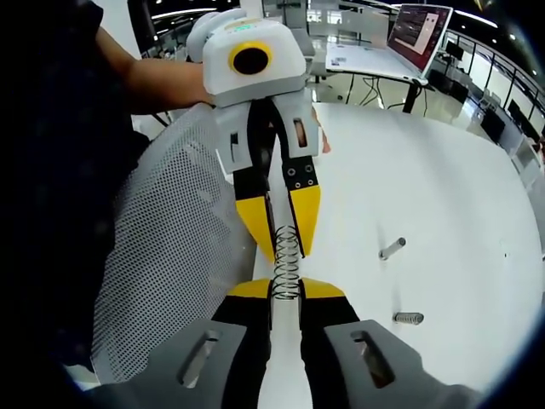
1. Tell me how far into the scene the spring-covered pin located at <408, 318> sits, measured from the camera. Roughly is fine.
It's about 14 centimeters away.
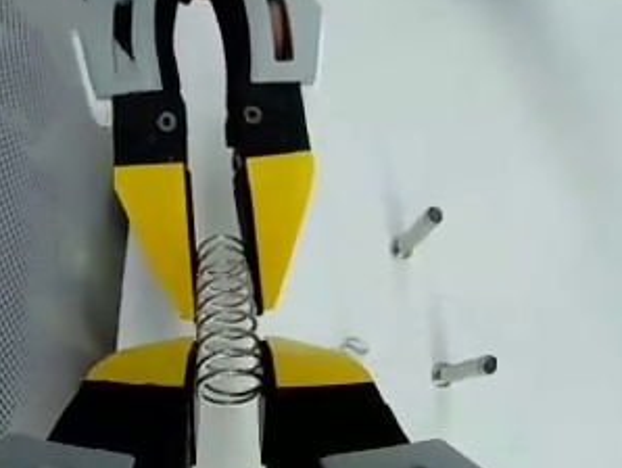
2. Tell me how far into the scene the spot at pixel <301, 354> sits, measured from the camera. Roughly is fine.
It's about 11 centimeters away.
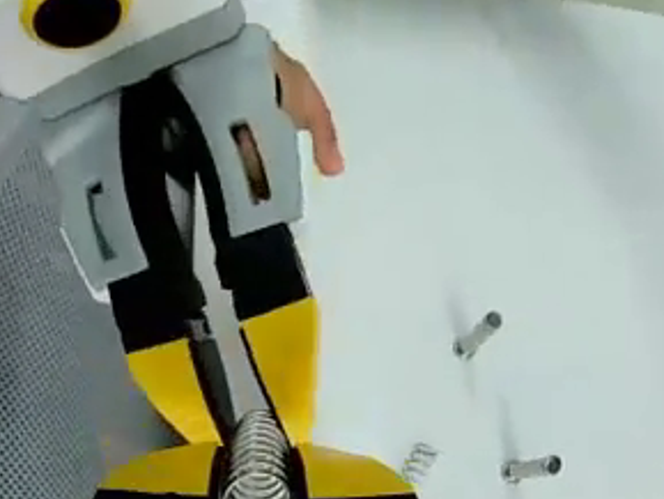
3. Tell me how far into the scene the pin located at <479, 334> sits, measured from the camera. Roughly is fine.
It's about 29 centimeters away.
